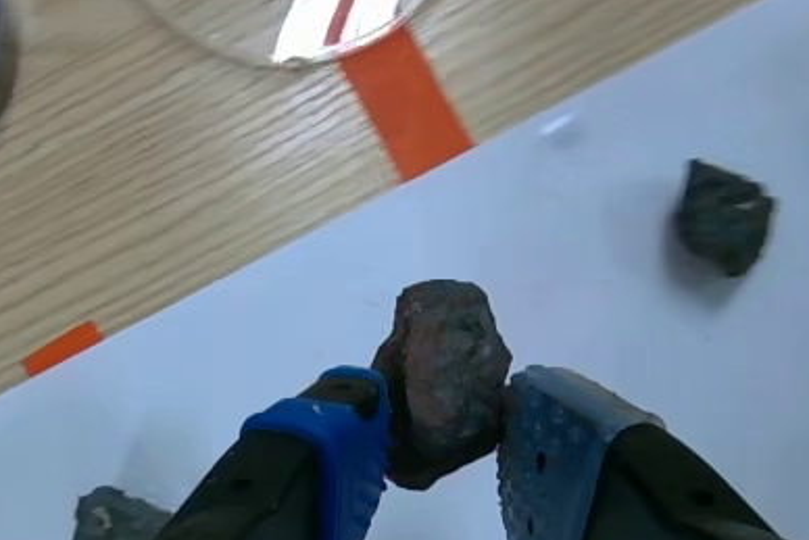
One person says the grey mineral @ (107, 536) is left of the dark mineral @ (720, 215) in the camera view; another says right. Which word did the correct person use: left or right?
=> left
Suppose the dark mineral @ (720, 215) got nudged directly toward the grey mineral @ (107, 536). Would it move to the right or left in the image?
=> left
